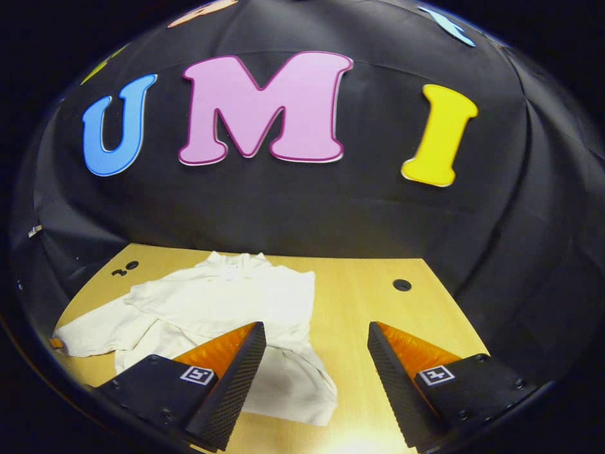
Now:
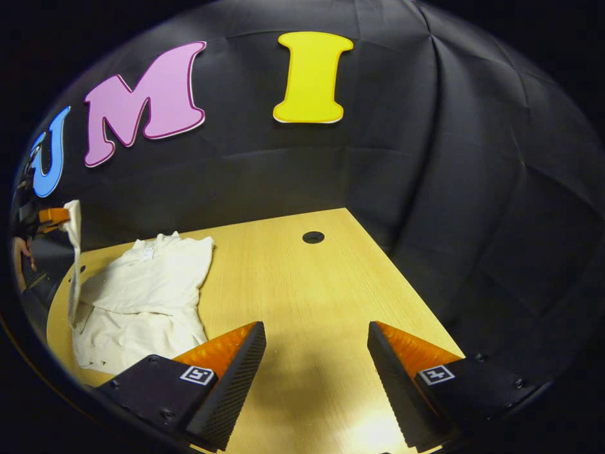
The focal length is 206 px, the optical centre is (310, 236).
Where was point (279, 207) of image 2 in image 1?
[373, 251]
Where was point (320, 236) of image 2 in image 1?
[408, 284]
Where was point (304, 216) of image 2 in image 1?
[390, 262]
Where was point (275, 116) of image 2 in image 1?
[403, 171]
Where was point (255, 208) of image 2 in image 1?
[353, 248]
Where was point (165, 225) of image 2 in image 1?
[252, 244]
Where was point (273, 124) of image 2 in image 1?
[397, 177]
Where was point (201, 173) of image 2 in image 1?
[316, 206]
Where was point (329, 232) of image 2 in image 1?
[414, 282]
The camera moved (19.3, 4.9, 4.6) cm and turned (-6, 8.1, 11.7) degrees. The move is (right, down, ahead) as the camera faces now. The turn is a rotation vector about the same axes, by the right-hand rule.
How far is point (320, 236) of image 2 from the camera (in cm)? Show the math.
In image 1: (408, 284)
Lens distortion: too large to triangulate
Estimated depth: about 51.1 cm
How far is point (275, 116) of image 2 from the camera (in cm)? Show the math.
In image 1: (403, 171)
Lens distortion: too large to triangulate
Estimated depth: about 39.2 cm
